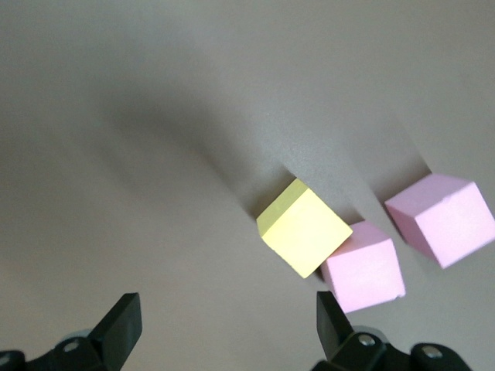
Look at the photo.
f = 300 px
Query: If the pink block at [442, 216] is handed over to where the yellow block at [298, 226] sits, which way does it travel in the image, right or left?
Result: left
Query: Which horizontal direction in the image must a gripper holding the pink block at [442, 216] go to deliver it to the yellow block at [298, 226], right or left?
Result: left
